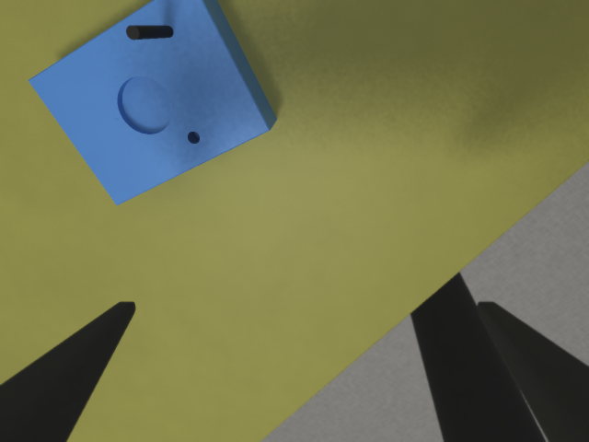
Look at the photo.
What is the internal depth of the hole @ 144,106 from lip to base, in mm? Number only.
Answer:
4
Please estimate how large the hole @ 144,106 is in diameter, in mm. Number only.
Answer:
24
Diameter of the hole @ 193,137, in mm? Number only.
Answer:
5
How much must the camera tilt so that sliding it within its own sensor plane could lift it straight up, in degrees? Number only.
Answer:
64
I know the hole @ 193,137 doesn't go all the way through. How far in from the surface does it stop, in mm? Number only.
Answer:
10
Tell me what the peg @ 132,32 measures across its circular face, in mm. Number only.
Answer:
4
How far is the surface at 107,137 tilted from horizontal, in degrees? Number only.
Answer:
0
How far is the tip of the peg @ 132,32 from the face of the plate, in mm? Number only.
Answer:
31
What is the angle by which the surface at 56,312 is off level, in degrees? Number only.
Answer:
0
